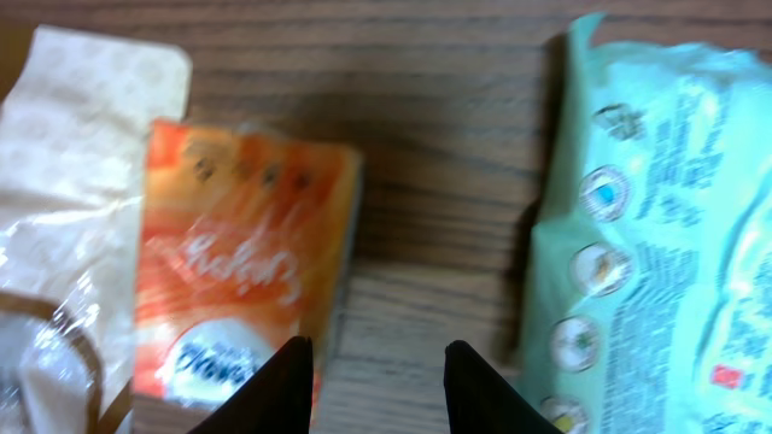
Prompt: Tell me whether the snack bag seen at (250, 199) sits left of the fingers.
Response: Yes

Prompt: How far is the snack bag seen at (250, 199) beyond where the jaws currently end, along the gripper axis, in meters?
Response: 0.014 m

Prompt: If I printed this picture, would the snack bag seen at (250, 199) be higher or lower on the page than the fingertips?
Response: Higher

